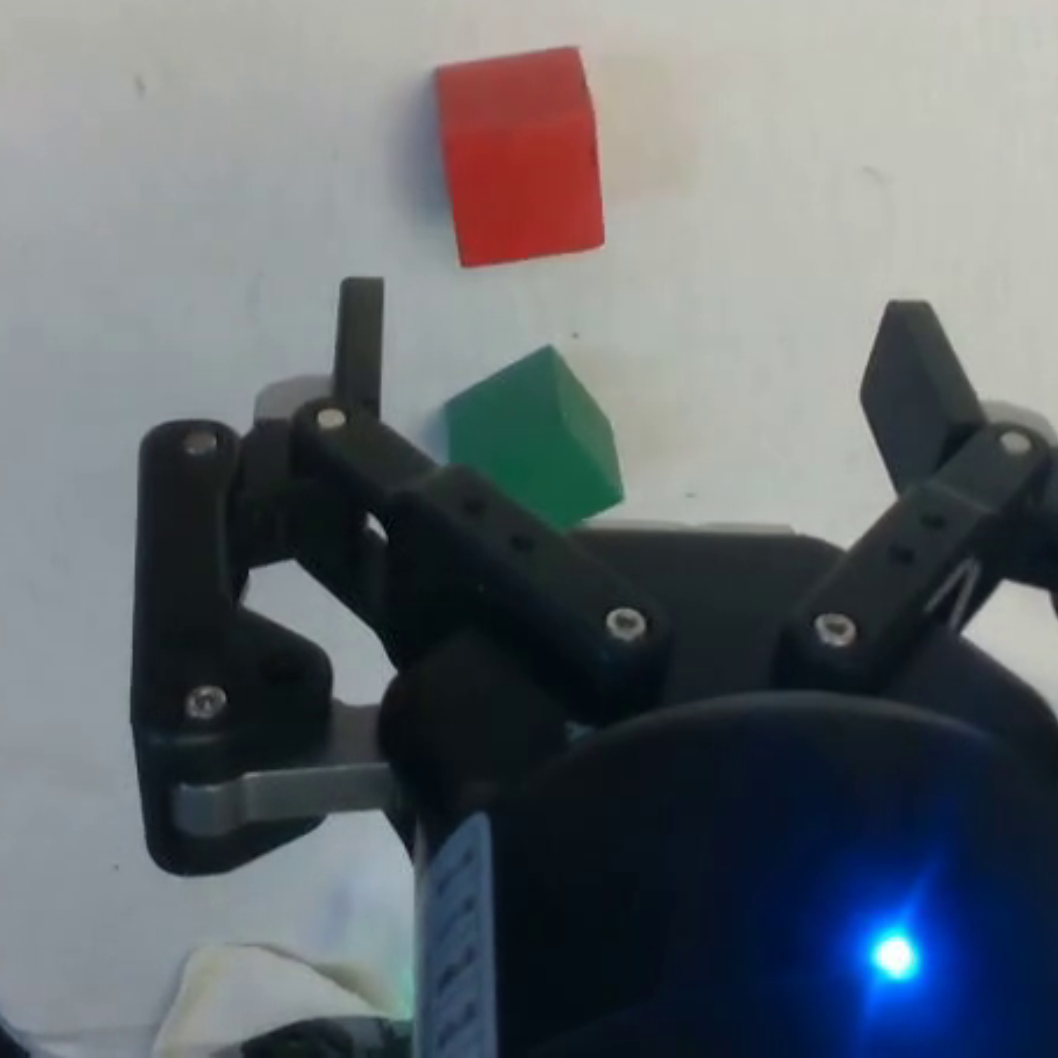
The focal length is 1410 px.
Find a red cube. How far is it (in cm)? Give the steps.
Position in the image: (517, 129)
Edges: (506, 56), (535, 253)
Span in the image = sqrt((535 - 506)**2 + (253 - 56)**2) = 199 px
Real span ~ 6.6 cm
Depth = focal length * real span / span in the image = 1410 * 6.6 / 199 = 46.8 cm
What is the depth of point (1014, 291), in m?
0.552
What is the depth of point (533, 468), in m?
0.532
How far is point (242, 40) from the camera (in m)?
0.468
